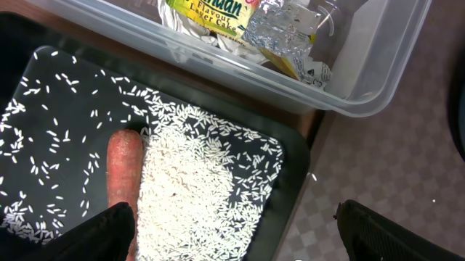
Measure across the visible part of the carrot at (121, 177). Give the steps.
Real size ≈ 2.5 cm
Opposite edges: (107, 177), (140, 179)
Size in pixels = sqrt((140 - 107)^2 + (179 - 177)^2) = 33 px
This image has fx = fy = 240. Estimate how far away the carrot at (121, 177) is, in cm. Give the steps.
Distance from the camera = focal length * real size / size in pixels = 240 * 2.5 / 33 = 18.2 cm
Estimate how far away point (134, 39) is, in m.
0.189
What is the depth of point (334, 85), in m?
0.188
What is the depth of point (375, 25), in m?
0.165
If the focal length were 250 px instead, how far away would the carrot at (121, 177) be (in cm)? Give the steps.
Distance from the camera = focal length * real size / size in pixels = 250 * 2.5 / 33 = 18.9 cm
